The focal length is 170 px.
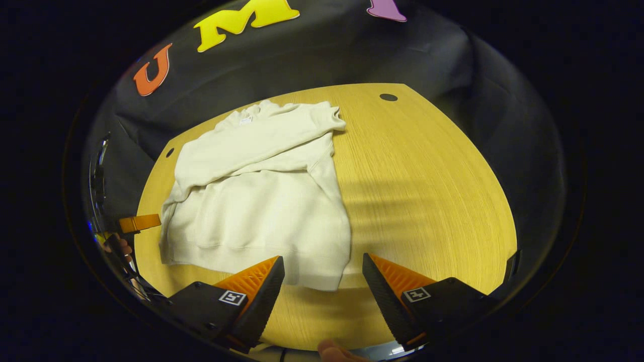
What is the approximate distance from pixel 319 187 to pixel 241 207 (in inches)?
5.11

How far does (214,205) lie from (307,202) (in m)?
0.166

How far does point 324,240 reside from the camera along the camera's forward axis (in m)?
0.198

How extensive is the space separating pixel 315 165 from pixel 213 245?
234 millimetres

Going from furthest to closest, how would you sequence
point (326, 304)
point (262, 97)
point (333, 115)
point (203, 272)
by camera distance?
1. point (262, 97)
2. point (333, 115)
3. point (203, 272)
4. point (326, 304)

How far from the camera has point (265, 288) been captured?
0.083 meters

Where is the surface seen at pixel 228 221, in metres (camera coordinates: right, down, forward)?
(-0.152, 0.067, 0.221)

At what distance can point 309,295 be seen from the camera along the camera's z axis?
0.164 meters

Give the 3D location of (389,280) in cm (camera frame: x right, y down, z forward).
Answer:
(4.8, 7.8, 8.9)

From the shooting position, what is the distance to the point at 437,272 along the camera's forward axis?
14.8 centimetres

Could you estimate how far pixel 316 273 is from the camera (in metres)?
0.175

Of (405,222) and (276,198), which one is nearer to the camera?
(405,222)

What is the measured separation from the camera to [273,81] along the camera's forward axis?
442 mm

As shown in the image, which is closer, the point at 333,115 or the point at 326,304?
the point at 326,304

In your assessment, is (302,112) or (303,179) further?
(302,112)

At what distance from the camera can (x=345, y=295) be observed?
158mm

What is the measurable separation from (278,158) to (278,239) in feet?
0.521

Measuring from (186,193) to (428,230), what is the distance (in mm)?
481

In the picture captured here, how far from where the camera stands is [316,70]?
16.74 inches

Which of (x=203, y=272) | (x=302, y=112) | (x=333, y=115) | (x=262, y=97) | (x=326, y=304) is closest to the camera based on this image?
(x=326, y=304)

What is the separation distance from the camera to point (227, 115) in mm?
485

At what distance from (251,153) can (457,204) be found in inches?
16.10

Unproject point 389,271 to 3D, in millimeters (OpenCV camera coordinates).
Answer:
(53, 78, 103)
